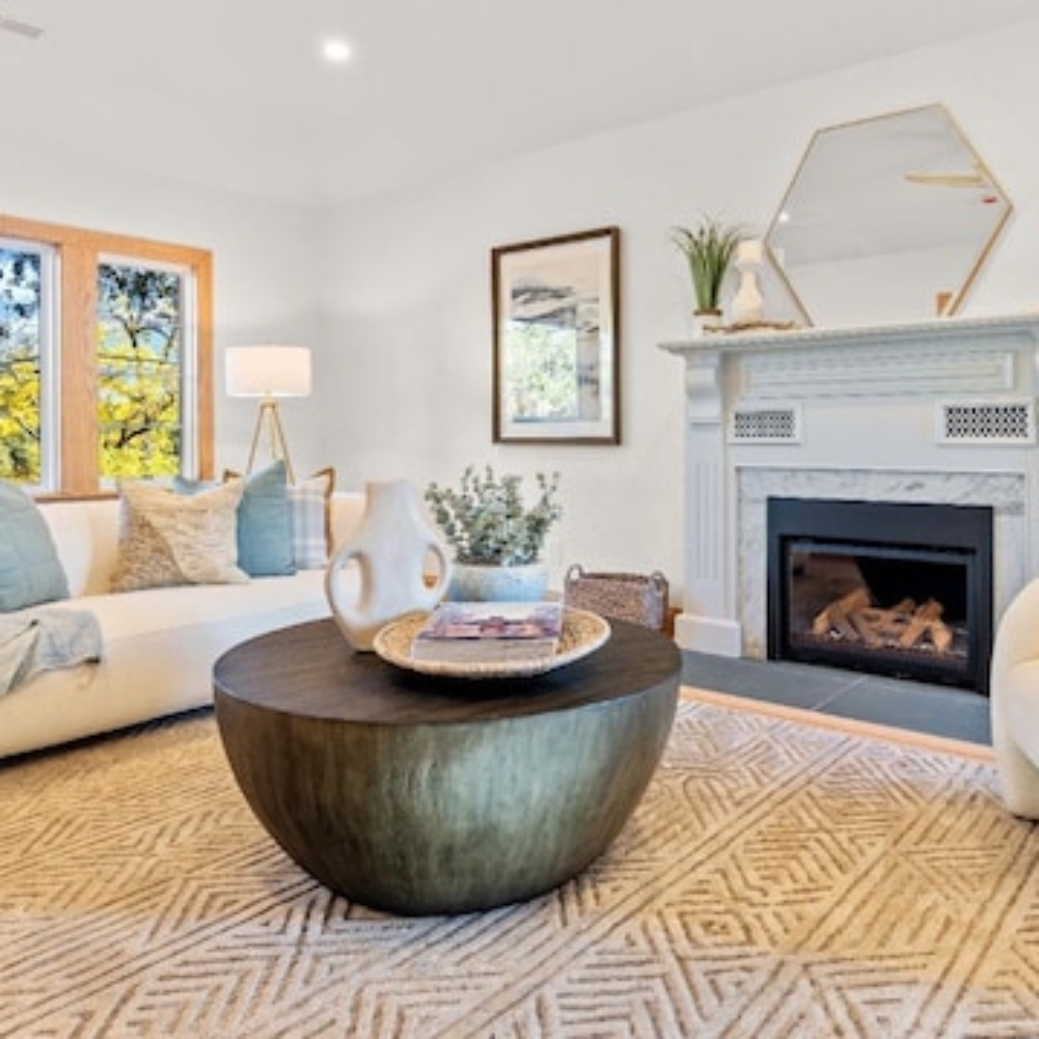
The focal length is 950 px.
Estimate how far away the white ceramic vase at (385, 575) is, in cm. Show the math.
Edge pixels: (369, 482), (369, 652)
Real span: about 37.1 cm
Apparent span = 652 - 482 = 170 px
Depth = focal length * real span / apparent span = 950 * 37.1 / 170 = 207.3 cm
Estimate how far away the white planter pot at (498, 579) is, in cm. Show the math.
Edge pixels: (449, 582), (549, 582)
Real span: about 23.1 cm
Apparent span = 549 - 449 = 100 px
Depth = focal length * real span / apparent span = 950 * 23.1 / 100 = 219.4 cm
